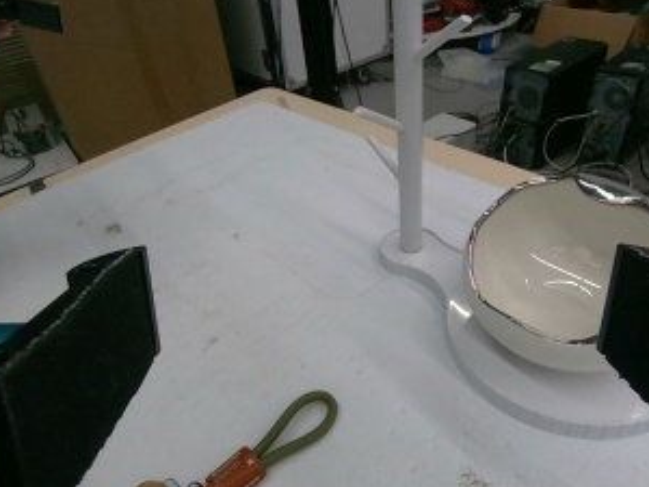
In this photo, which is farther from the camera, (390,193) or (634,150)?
(634,150)

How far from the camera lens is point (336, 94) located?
64.86 inches

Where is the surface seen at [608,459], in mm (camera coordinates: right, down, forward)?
(172, 131, 282)

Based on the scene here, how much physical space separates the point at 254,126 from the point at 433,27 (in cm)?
231.3

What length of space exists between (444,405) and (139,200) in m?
0.448

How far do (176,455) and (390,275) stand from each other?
0.227 metres

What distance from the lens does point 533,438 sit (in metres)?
0.298

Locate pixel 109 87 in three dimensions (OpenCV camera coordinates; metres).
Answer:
(-0.861, -0.623, 1.876)

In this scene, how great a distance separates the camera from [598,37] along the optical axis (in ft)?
7.047

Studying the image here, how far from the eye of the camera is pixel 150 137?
2.579 ft

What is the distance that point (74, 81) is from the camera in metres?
1.802

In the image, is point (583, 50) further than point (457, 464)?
Yes

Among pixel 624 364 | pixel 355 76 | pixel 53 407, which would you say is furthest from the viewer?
pixel 355 76

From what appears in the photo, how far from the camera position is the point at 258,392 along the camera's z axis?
1.144ft

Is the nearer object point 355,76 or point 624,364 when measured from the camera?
point 624,364

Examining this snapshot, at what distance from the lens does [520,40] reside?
276.3 cm

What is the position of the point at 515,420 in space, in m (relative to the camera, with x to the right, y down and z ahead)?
(0.126, 0.117, 0.308)

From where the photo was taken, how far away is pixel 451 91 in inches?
91.52

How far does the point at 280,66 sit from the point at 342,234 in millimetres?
1282

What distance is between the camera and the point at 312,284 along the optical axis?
1.426 feet

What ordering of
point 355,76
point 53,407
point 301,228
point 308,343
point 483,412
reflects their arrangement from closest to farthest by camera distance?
point 53,407 → point 483,412 → point 308,343 → point 301,228 → point 355,76

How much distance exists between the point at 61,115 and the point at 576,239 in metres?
2.014

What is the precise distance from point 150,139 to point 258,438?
604 mm
